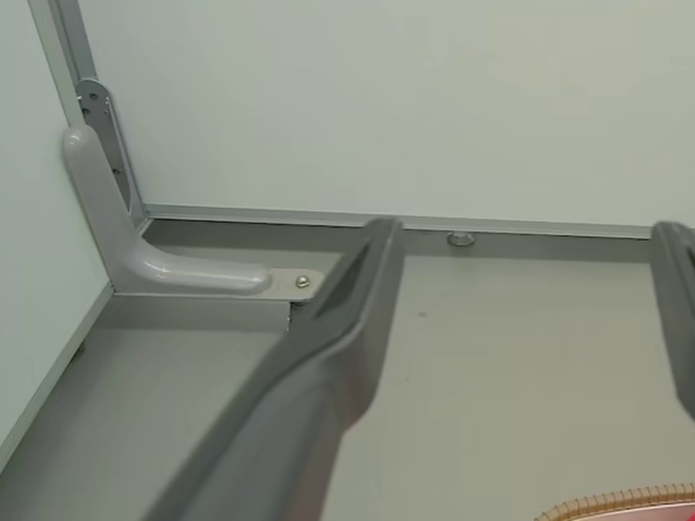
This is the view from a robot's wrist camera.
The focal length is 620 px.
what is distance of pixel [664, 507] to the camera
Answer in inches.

16.2

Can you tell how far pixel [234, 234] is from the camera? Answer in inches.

36.2

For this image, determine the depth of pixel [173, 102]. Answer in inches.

30.1

